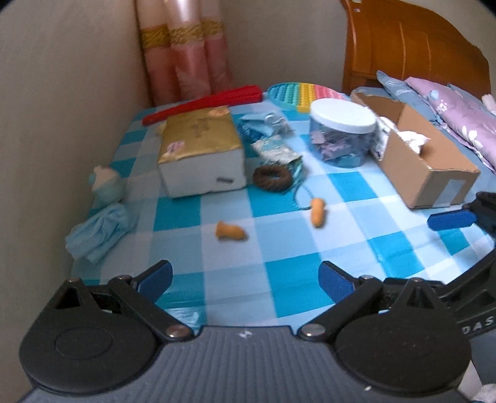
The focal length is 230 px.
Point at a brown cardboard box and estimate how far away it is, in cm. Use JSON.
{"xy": [440, 177], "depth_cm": 20.0}
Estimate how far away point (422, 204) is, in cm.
23.7
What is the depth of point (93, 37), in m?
0.246
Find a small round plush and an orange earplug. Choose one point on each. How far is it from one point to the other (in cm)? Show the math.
Small round plush: pixel (272, 178), depth ≈ 29.0 cm
Orange earplug: pixel (224, 230), depth ≈ 22.4 cm
Offset in the image plane ≈ 8.0 cm
Depth offset = 29.0 - 22.4 = 6.6 cm
Total distance = √(offset in the image plane² + depth offset²) = √(8.0² + 6.6²) = 10.4 cm
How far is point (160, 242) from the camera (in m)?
0.230
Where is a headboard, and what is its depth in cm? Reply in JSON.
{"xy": [398, 38], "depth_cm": 80.5}
